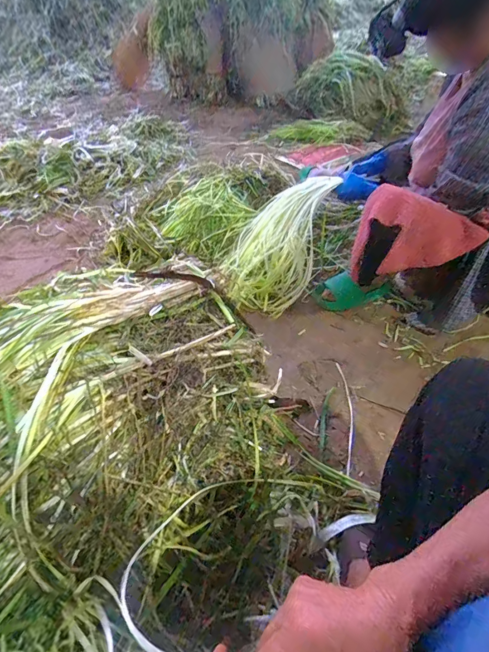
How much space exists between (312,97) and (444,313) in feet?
6.808

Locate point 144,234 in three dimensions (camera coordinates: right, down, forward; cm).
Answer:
(-34.7, -31.8, 124.0)

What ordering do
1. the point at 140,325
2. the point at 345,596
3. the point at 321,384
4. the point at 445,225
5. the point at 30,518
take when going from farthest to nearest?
the point at 321,384 > the point at 445,225 > the point at 140,325 > the point at 30,518 > the point at 345,596

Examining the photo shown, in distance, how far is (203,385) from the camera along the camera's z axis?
594 mm

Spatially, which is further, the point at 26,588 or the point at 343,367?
the point at 343,367

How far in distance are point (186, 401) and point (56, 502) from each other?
0.222 m

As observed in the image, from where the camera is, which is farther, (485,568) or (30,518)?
(30,518)

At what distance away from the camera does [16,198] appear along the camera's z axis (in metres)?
1.632

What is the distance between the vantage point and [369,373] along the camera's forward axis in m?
0.946

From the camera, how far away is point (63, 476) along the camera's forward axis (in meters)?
0.485

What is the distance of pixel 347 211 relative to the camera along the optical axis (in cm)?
143.9

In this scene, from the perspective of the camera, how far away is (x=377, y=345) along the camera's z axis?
1.015 m

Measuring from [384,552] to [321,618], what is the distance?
34.8 cm

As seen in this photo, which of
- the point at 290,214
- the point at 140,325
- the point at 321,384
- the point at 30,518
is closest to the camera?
the point at 30,518

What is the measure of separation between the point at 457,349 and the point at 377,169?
2.042ft

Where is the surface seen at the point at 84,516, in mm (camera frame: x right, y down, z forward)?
(-217, 257, 484)

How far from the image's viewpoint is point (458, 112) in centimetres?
77.6

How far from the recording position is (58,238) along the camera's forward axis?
4.652 feet

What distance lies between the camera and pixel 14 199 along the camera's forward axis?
1632mm

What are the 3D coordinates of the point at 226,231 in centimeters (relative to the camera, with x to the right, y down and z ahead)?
(-6.3, -33.8, 128.5)

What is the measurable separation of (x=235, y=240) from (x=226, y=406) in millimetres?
764

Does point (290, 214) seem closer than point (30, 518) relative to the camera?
No

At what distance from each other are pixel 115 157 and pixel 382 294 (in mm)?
1499
